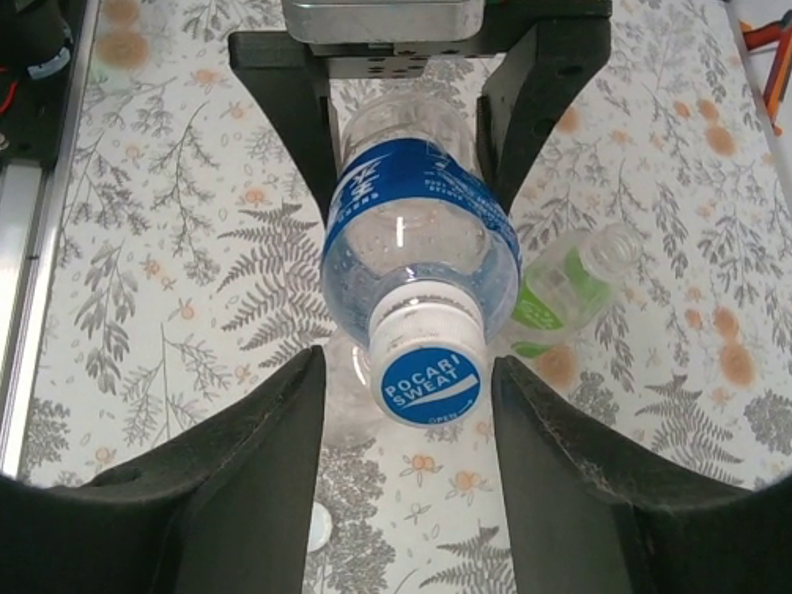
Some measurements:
For the cap located at <424, 378> to get to the green bottle located at <570, 289>, it must be dragged across the image to the right.
Relative to the green bottle located at <570, 289>, the blue-label bottle located at <414, 229> is, in the camera's directions, 10.1 cm left, 1.7 cm up and 22.7 cm back.
Judged by distance to the camera, the green bottle located at <570, 289> versus the cap located at <424, 378> is farther.
The vertical direction in the picture that takes the cap located at <424, 378> to the blue-label bottle located at <414, 229> is up.
